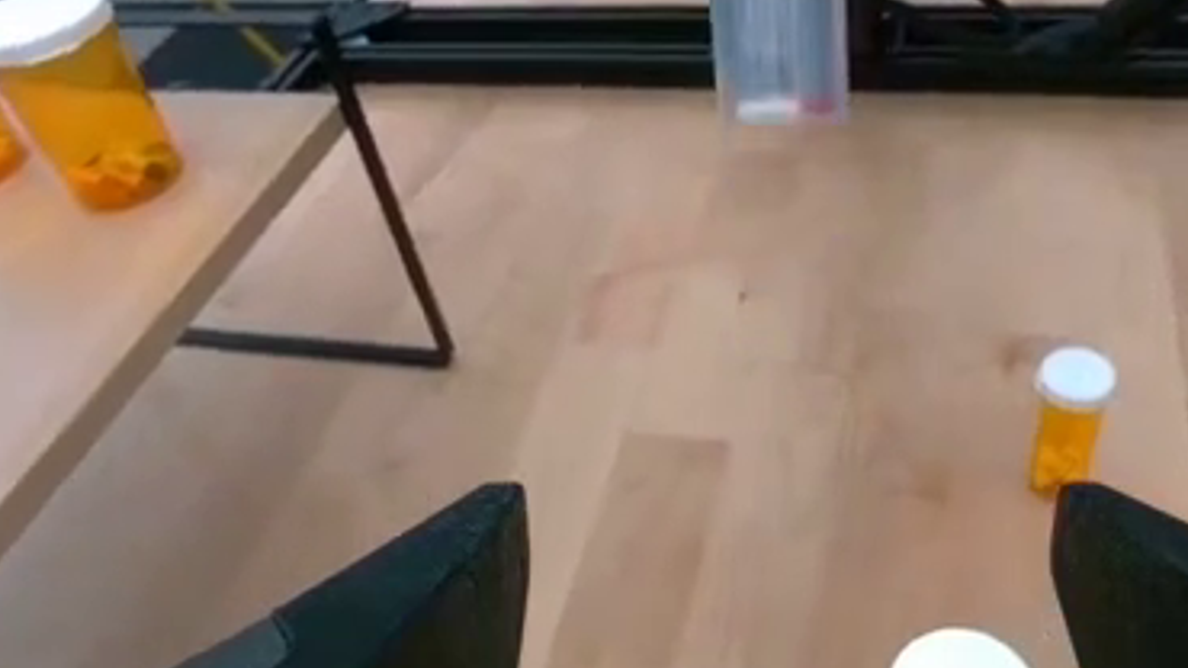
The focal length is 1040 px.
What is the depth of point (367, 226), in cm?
59.1
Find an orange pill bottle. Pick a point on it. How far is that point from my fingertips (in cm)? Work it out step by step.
Where the fingertips would meet: pixel (788, 535), depth ≈ 11.0 cm
Orange pill bottle: pixel (36, 36), depth ≈ 31.8 cm
Forward = object depth - fingertip depth = 31.8 - 11.0 = 20.8 cm
Right of the fingertips ≈ -21.3 cm
Down from the fingertips ≈ -11.7 cm
Total distance = √(forward² + right² + down²) = √(20.8² + (-21.3)² + (-11.7)²) = 32.0 cm
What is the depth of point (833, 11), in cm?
25.4
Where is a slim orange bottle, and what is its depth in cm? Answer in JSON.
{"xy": [1080, 377], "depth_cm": 36.9}
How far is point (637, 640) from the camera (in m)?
0.38
